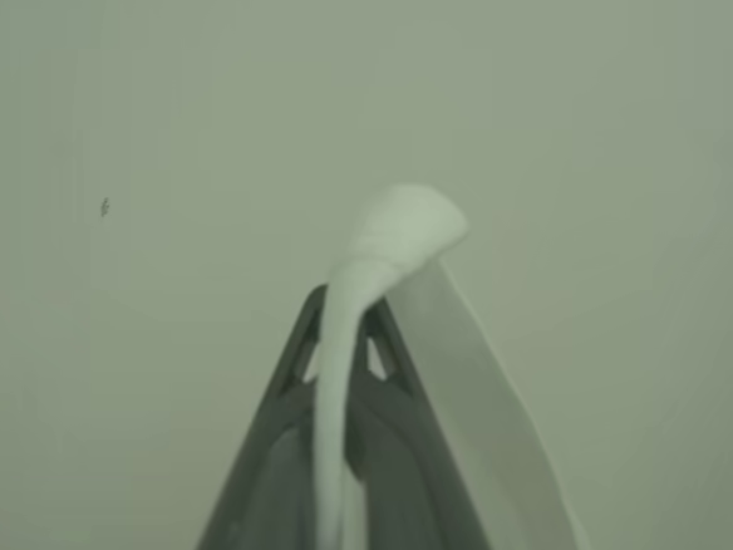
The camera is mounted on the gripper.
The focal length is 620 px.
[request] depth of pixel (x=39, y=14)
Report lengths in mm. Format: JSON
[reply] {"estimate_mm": 282}
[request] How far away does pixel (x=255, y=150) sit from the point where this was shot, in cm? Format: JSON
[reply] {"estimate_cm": 34.4}
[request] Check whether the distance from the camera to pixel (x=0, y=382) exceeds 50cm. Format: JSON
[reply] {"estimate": false}
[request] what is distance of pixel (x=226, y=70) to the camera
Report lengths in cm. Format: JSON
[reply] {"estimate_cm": 33.1}
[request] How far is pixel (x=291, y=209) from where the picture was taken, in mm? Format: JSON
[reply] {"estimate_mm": 360}
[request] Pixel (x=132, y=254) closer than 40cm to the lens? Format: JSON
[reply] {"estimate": true}
